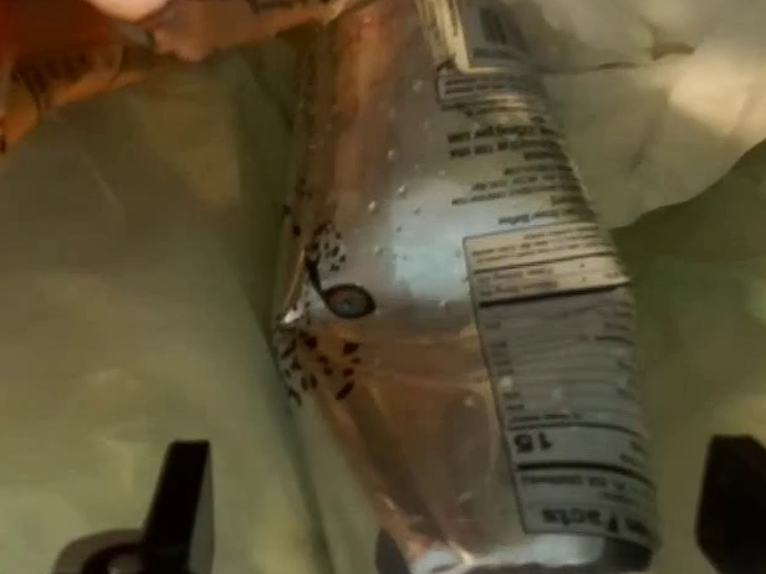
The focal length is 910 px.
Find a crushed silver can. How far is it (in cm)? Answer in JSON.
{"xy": [454, 314], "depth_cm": 17.7}
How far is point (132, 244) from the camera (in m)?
0.198
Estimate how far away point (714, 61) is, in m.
0.222
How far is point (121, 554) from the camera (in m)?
0.115
